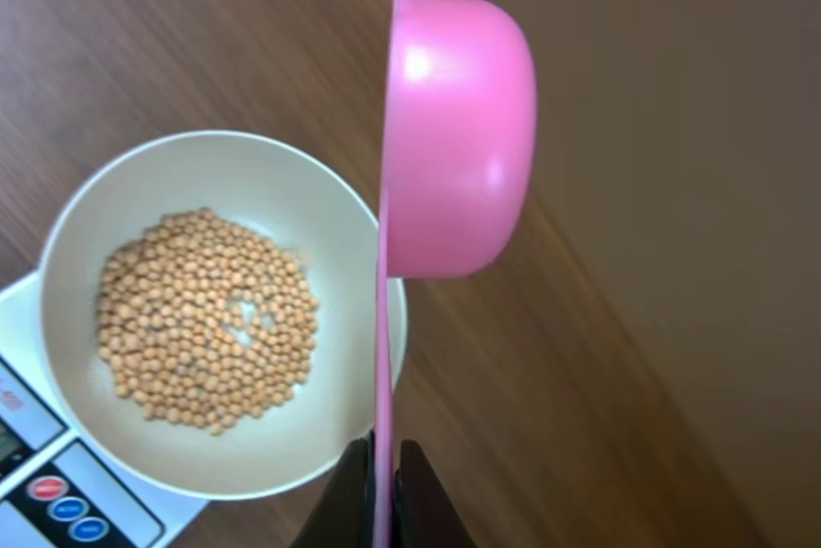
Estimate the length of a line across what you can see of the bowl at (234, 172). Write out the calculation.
Real size ~ 16.1 cm
Opposite edges: (208, 131), (208, 496)
Apparent size = 496 - 131 = 365 px
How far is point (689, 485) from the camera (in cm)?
55.7
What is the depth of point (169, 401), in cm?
26.0
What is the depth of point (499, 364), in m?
0.445
